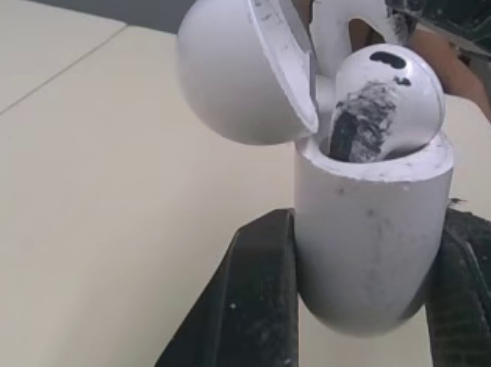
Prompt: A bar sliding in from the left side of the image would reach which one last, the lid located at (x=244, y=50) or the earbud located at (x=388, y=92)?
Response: the earbud

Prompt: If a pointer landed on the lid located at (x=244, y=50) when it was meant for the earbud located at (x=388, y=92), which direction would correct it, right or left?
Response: right

